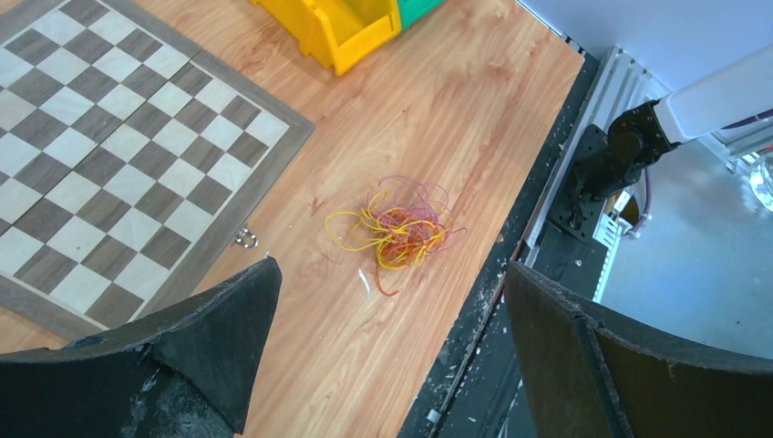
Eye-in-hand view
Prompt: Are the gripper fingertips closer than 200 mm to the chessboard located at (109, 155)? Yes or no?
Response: no

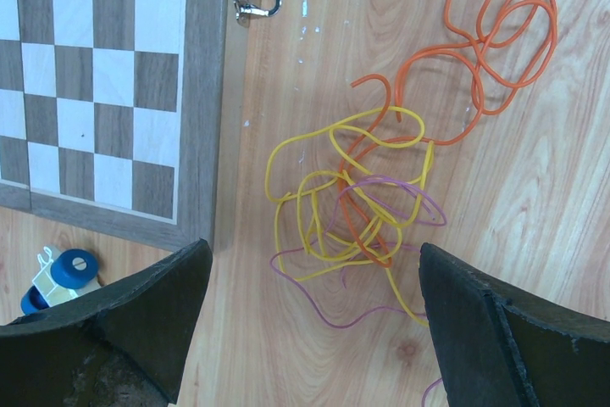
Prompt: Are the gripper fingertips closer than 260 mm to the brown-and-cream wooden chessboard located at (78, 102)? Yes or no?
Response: yes

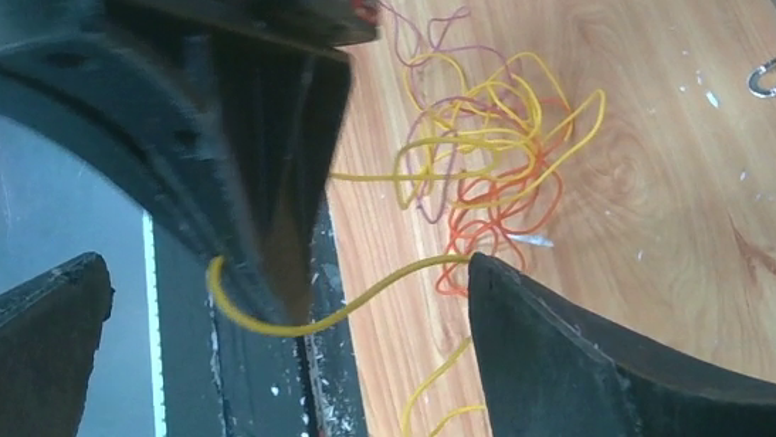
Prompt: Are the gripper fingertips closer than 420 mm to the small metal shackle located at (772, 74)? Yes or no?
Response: yes

